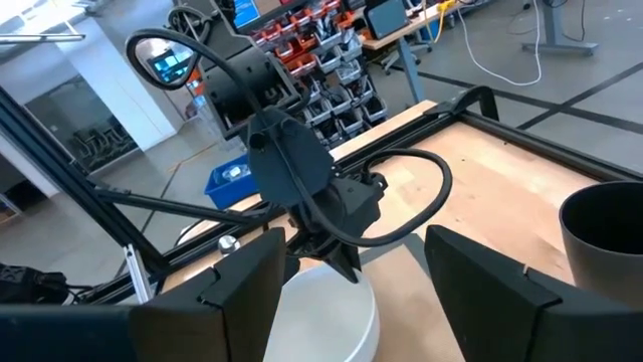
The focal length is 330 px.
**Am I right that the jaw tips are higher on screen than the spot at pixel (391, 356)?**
yes

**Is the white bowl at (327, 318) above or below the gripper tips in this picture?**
below

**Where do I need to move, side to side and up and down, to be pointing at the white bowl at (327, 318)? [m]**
0.006 metres left, then 0.247 metres down

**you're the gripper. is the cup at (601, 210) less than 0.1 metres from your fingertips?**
no

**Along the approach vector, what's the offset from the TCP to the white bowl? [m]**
roughly 0.227 metres

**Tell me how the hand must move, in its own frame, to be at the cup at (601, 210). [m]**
0.214 metres right, then 0.057 metres down, then 0.141 metres forward

